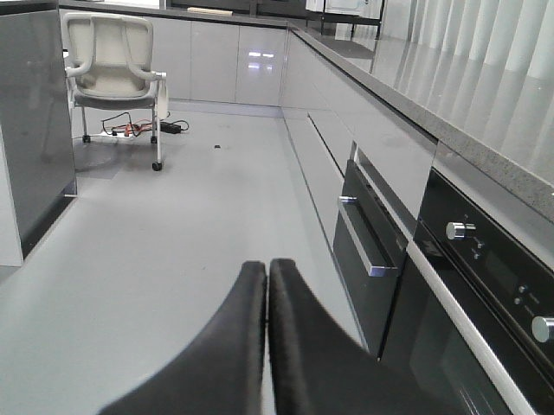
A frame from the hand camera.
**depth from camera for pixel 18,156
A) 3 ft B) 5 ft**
B

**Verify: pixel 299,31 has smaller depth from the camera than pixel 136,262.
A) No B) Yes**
A

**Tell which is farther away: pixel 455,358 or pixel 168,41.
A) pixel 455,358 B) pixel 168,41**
B

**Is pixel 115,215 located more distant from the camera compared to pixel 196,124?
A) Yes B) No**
B

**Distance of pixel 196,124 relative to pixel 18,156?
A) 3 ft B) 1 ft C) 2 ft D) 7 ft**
D

